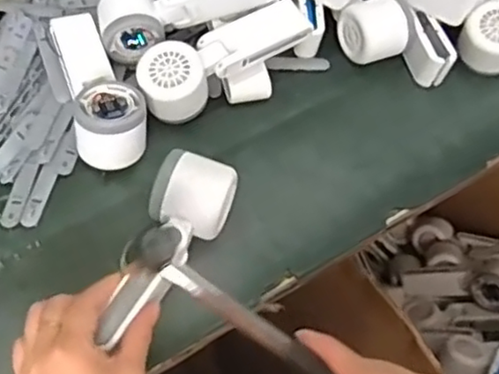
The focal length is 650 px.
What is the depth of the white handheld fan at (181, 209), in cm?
47.1
